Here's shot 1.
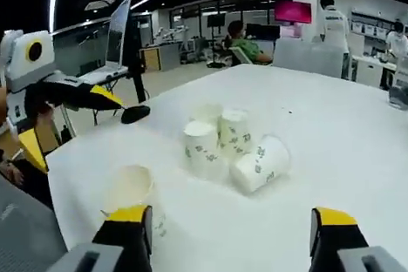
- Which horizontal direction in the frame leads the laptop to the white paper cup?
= right
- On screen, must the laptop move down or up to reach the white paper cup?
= down
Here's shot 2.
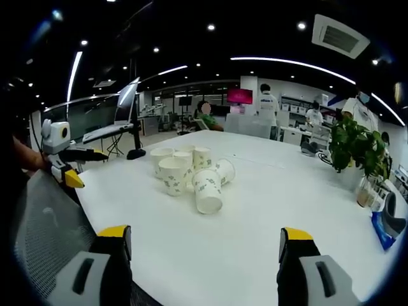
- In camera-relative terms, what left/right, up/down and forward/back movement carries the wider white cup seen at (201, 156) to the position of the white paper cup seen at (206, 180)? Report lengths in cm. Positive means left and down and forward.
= [-1.2, 5.9, -12.2]
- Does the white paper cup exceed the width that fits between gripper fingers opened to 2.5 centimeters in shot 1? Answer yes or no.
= Yes.
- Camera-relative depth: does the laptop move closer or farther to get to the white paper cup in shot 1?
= closer
